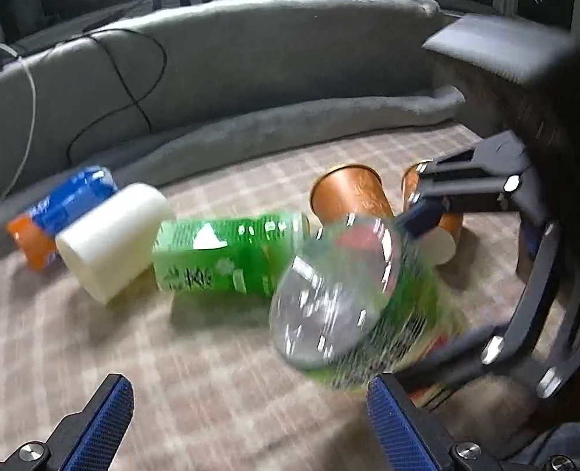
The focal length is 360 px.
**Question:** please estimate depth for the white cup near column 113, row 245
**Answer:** The depth is 10 inches.

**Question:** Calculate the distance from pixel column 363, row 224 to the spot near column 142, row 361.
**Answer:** Just about 7 inches.

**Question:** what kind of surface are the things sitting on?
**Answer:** they're on a light brown, wood-look surface.

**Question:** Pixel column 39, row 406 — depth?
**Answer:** 8 inches from the camera.

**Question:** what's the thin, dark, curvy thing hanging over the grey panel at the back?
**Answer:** a cable or cord

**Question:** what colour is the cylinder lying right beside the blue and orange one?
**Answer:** white

